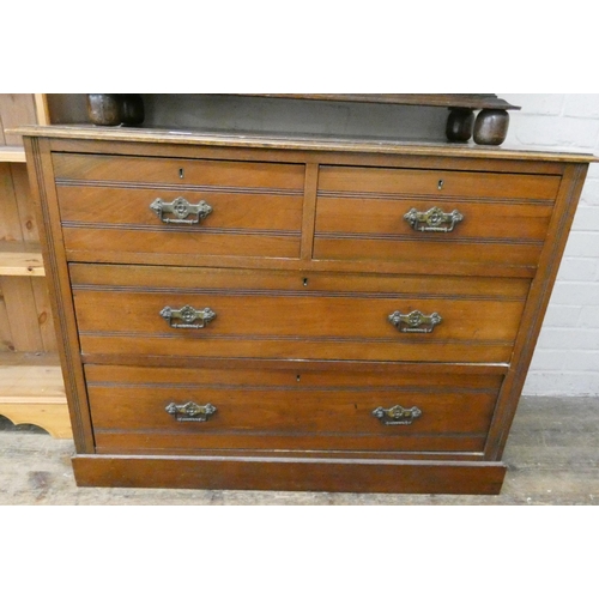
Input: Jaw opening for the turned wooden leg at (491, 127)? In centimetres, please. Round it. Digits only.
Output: 8
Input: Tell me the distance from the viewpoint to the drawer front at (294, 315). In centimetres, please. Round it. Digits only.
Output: 132
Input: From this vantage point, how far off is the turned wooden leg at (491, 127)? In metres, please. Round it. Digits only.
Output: 1.32
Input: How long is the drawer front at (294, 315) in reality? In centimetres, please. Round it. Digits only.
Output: 93
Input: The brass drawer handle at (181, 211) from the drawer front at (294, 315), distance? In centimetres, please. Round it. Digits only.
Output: 32
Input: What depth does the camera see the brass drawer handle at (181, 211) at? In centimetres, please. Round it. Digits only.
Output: 122
